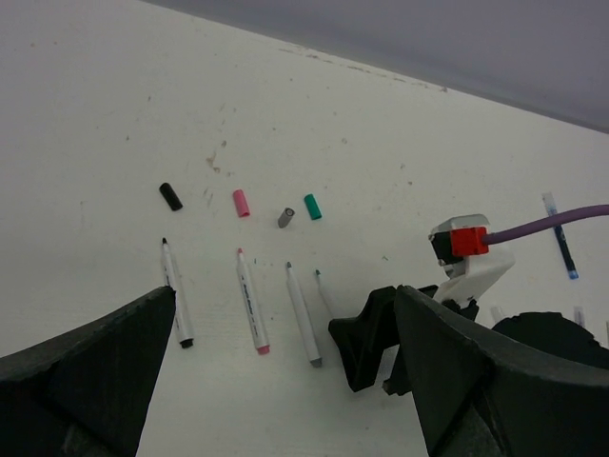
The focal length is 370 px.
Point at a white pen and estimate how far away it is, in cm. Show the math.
Position in the image: (303, 319)
Edges: (286, 263), (317, 366)
Size in the image = √((317 − 286)² + (366 − 263)²) = 108 px
True size ≈ 11.2 cm
Depth = focal length × true size ÷ size in the image = 370 × 11.2 ÷ 108 = 38.4 cm
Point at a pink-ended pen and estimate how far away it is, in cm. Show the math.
Position in the image: (261, 340)
Edges: (237, 249), (264, 353)
Size in the image = √((264 − 237)² + (353 − 249)²) = 107 px
True size ≈ 11.1 cm
Depth = focal length × true size ÷ size in the image = 370 × 11.1 ÷ 107 = 38.4 cm
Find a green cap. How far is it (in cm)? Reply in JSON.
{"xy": [309, 200], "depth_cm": 44.7}
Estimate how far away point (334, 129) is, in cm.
51.0
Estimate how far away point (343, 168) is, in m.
0.49
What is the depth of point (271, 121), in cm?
48.3
